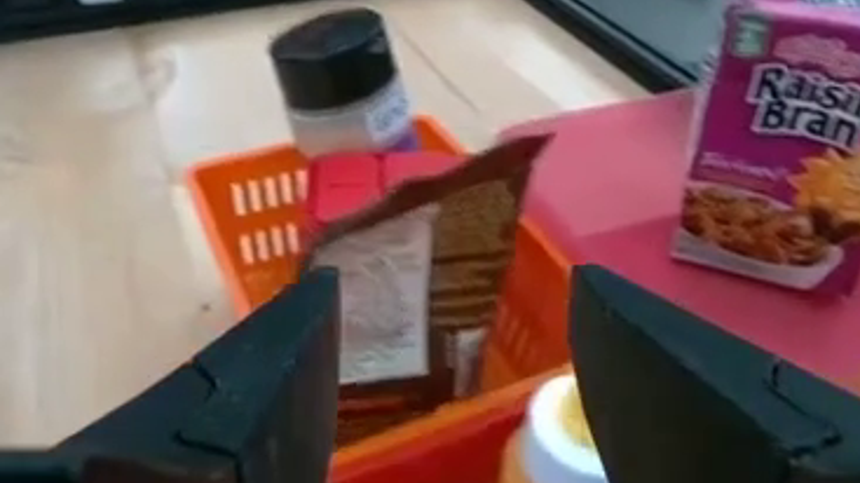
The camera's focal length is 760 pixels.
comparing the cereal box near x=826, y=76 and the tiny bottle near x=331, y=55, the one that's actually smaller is the tiny bottle.
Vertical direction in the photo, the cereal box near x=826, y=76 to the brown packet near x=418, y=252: down.
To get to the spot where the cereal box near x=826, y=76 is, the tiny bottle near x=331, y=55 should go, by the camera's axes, 18 centimetres right, 1 centimetre down and 1 centimetre forward.
